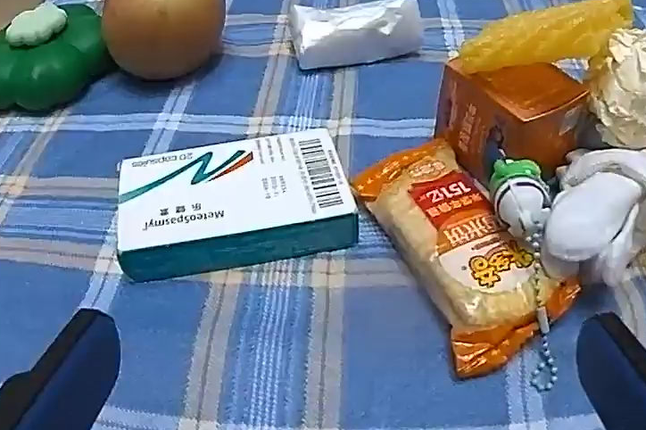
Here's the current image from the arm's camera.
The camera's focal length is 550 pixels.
From the camera's view, to catch the apple @ (164, 19) before it topples sideways into the tissue pack @ (356, 30), put the support on its left or right side? right
A box must be placed so both the orange snack packet @ (466, 255) and the tissue pack @ (356, 30) are to its left in the image. Which one should it sit just beside, the orange snack packet @ (466, 255) or the tissue pack @ (356, 30)? the orange snack packet
Which direction, left or right, would a camera pan that heads away from the apple @ (164, 19)? right
If this photo were rotated 360 degrees, which side would the orange box @ (515, 108) be on, right or left? right
